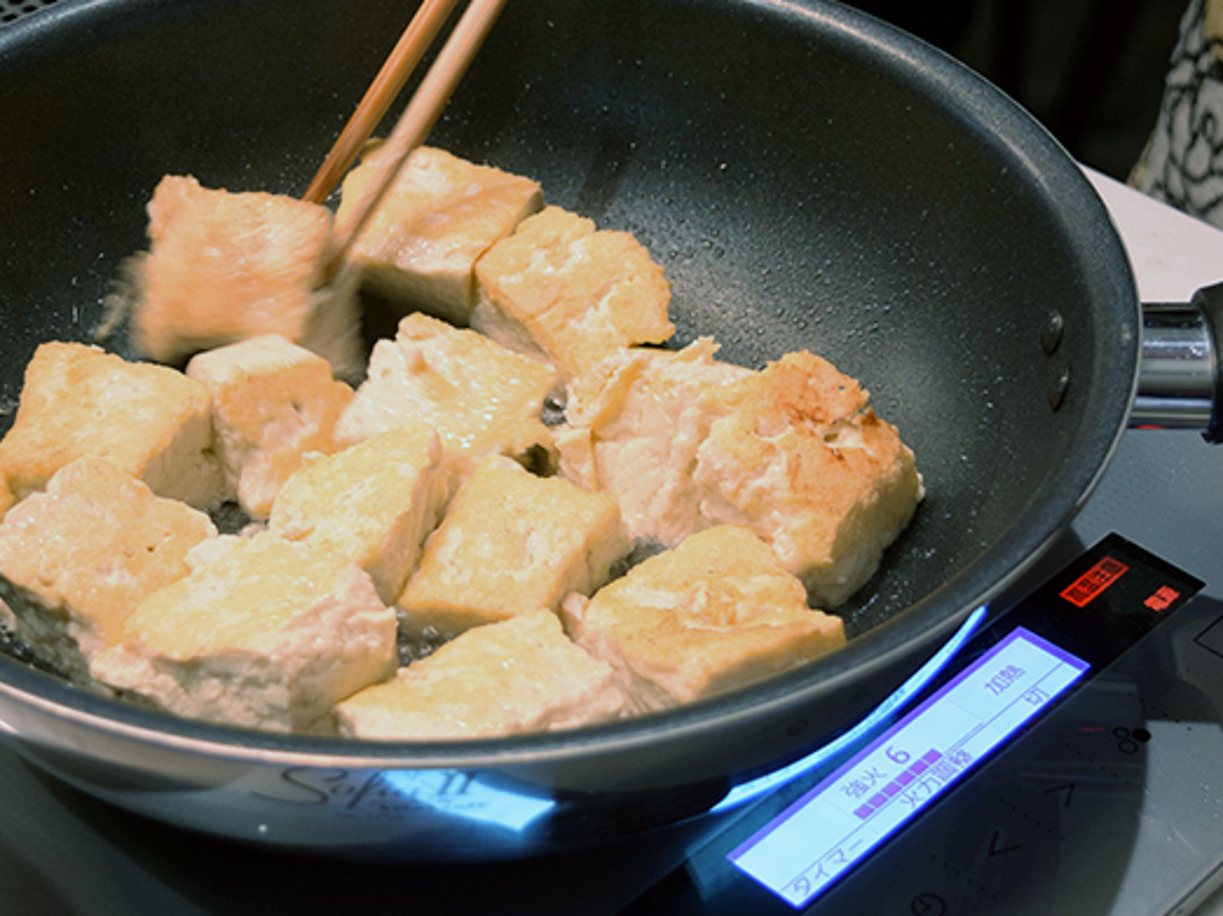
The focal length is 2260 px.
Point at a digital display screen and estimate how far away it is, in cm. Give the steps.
Location: (907, 769)
Endpoints: (757, 882), (1062, 652)
Apparent span = √((1062 - 757)² + (882 - 652)²) = 382 px
True span ≈ 7.9 cm
Depth = focal length × true span / apparent span = 2260 × 7.9 / 382 = 46.7 cm
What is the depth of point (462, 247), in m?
0.605
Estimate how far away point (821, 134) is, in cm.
58.9
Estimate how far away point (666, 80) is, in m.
0.609
